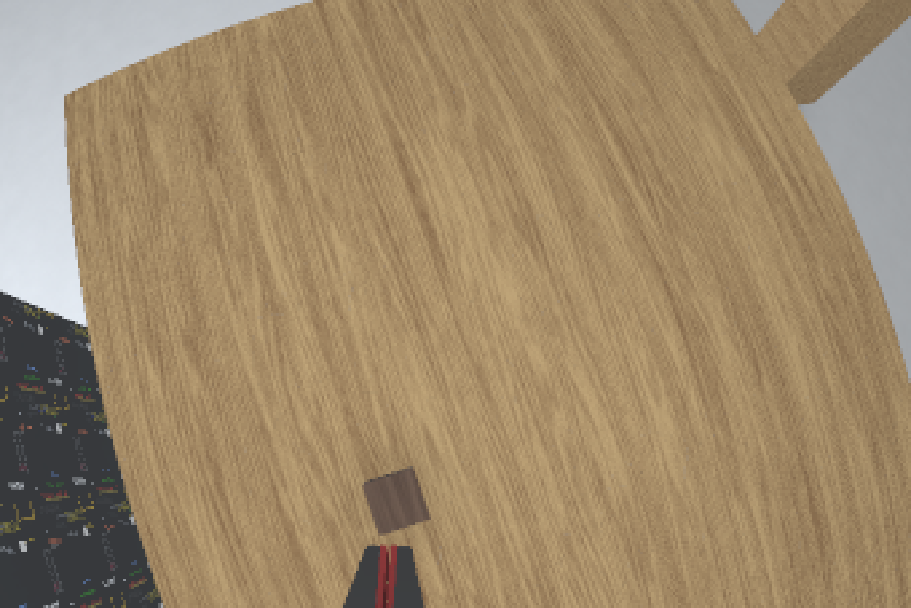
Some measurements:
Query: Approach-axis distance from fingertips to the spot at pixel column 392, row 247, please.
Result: Approximately 29.4 cm.
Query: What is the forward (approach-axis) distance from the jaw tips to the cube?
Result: Approximately 14.3 cm.
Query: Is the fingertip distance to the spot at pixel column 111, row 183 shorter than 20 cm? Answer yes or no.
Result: No.
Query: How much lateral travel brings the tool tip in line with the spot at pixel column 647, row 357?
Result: Right by 16.4 cm.
